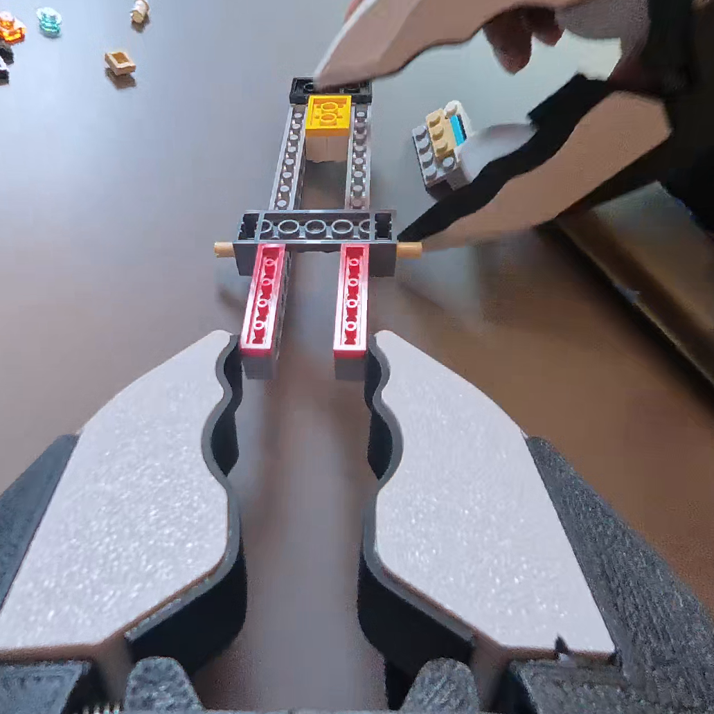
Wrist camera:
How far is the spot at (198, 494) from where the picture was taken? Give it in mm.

80

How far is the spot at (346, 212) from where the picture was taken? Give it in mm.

168

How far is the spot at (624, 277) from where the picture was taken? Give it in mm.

276

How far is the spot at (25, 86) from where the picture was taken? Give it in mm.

178

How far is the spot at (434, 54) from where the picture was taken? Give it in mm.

310

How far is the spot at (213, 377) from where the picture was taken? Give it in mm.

107

